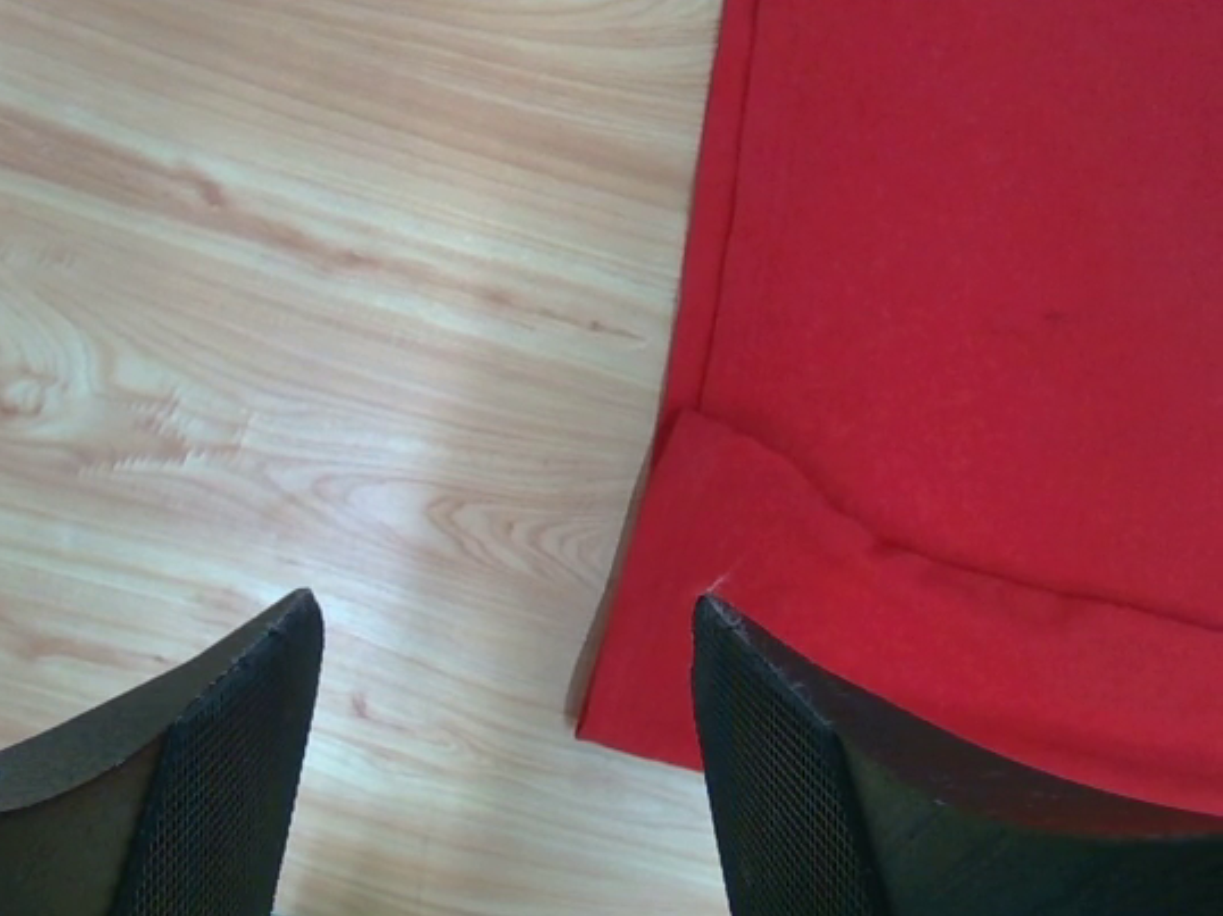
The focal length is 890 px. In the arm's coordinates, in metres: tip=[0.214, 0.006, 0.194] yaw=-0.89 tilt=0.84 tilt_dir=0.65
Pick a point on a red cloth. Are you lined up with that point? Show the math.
Red cloth: at (942, 423)
Spot straight below the gripper: (491, 540)
Error right in the picture ≈ 0.171 m
Error up in the picture ≈ 0.046 m
Picture right, in the arm's axes = (cos(yaw), sin(yaw)) = (cos(-0.89), sin(-0.89)) = (0.629, -0.777)
Picture up, in the arm's axes = (-sin(yaw), cos(yaw)) = (0.777, 0.629)
Move = error right × picture right + error up × picture up = 0.171 × (0.629, -0.777) + 0.046 × (0.777, 0.629) = (0.143, -0.104) m
Target = tip + move = (0.214, 0.006) + (0.143, -0.104) = (0.357, -0.098) m
Length of the move = √(0.143² + (-0.104)²) = 0.177 m
Lined up (within 0.02 m)? 0.177 ≥ 0.02, so no
